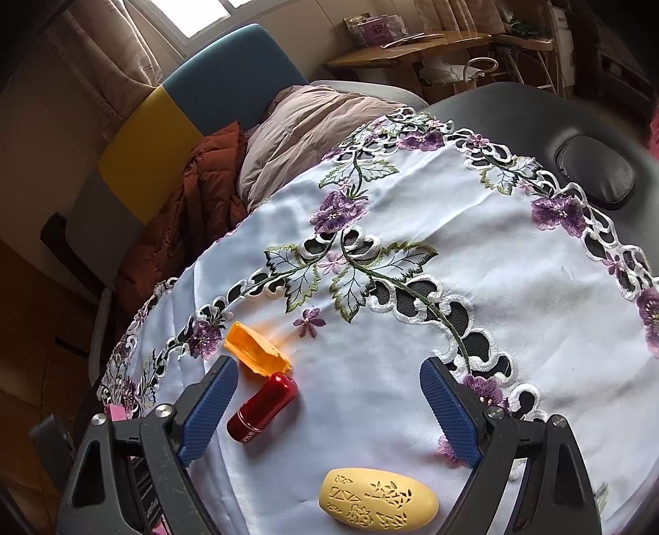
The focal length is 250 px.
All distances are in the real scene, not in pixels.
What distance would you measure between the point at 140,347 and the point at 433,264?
438 mm

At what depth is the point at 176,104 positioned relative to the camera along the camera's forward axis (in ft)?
1.72

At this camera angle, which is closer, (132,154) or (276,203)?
(276,203)

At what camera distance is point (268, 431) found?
18.0 cm

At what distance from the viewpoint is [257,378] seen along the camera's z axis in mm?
210

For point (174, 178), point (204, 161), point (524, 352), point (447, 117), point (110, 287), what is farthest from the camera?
point (110, 287)

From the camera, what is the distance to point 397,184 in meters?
0.24

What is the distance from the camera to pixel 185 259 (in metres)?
0.54

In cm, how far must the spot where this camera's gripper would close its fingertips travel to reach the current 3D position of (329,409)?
6.6

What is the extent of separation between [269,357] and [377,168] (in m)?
0.23

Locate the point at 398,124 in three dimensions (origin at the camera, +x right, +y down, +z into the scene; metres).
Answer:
(0.102, -0.238, 0.300)

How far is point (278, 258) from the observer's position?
0.875ft

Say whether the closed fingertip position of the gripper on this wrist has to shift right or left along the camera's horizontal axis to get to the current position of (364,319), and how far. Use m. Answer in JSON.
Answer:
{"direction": "right", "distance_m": 0.027}

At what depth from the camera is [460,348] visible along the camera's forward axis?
0.15m

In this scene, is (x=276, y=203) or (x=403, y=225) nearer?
(x=403, y=225)

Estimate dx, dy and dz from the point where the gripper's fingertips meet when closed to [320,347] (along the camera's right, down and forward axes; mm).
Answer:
(-7, 11, 69)

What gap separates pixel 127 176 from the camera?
1.939 ft

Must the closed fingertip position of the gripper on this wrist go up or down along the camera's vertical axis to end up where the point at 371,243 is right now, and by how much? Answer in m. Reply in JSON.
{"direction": "up", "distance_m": 0.077}

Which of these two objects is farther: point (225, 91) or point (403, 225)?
point (225, 91)

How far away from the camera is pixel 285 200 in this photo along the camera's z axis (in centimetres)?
31.7

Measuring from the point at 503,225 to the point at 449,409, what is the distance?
166 mm

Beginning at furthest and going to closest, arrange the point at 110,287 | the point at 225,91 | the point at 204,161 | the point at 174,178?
1. the point at 110,287
2. the point at 174,178
3. the point at 225,91
4. the point at 204,161

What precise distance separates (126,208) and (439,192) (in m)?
0.94

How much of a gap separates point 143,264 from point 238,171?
37.8 centimetres

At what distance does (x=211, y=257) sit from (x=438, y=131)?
354mm

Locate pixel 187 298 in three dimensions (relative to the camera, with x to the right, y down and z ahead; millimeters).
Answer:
(-199, 15, 320)

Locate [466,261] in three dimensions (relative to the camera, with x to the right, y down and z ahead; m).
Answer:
(0.107, -0.020, 0.173)
